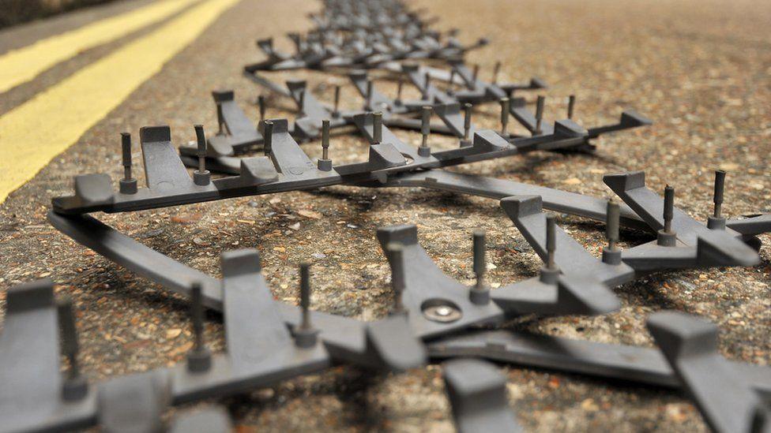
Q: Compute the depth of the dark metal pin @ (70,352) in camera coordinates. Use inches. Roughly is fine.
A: 18 in, roughly.
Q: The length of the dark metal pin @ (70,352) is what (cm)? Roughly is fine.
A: I'd say 4 cm.
